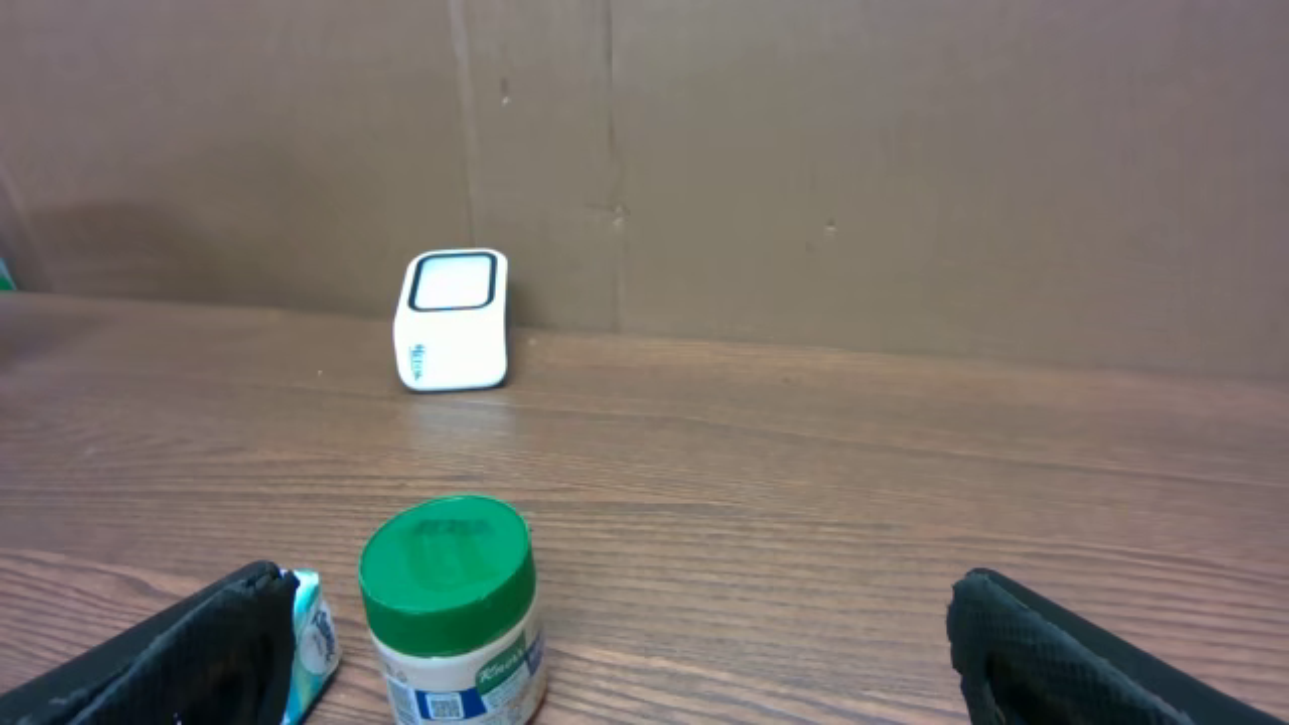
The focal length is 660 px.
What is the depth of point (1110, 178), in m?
0.507
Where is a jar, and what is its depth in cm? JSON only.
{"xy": [450, 613], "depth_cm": 22.7}
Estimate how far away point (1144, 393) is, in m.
0.526
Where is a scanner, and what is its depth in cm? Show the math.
Pixel: (456, 317)
Edges: (393, 320), (506, 320)
Size in pixels = 506 - 393 = 113 px
Physical size: about 9.2 cm
Distance from the camera = focal length * physical size / size in pixels = 660 * 9.2 / 113 = 53.7 cm
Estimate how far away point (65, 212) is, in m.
0.778
